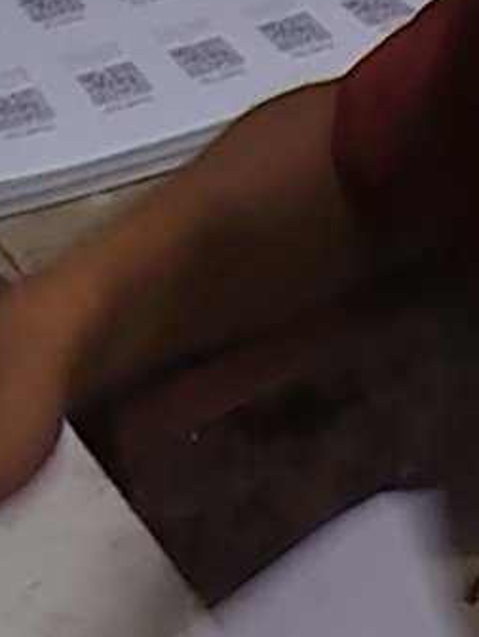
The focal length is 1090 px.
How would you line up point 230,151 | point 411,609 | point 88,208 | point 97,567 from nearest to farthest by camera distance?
point 411,609, point 230,151, point 97,567, point 88,208

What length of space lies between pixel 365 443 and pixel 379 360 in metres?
0.122

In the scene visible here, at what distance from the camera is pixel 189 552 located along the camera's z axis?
1.240 metres

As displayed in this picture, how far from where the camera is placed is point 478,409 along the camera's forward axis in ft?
4.926

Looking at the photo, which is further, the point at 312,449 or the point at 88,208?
the point at 312,449

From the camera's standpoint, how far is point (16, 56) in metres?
0.615

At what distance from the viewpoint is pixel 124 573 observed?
48.8cm

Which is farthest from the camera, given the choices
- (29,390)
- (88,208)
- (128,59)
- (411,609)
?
(128,59)

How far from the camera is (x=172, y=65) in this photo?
0.611 metres

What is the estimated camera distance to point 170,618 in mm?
469

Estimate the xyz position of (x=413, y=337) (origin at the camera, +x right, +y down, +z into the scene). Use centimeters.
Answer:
(23.8, 2.7, 151.2)

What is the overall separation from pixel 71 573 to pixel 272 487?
2.898 ft

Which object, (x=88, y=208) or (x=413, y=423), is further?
(x=413, y=423)

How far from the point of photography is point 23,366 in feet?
0.918

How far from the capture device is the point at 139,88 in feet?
1.938

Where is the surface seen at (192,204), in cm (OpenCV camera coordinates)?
(-1.6, -4.0, 38.4)

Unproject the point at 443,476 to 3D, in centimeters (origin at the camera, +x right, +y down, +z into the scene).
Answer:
(27.3, 21.1, 146.9)

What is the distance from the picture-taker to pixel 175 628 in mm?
465

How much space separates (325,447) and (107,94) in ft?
2.981

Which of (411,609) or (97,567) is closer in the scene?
(411,609)

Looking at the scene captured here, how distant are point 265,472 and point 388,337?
10.56 inches

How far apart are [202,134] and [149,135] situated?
0.028 meters

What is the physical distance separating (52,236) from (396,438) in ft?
3.231
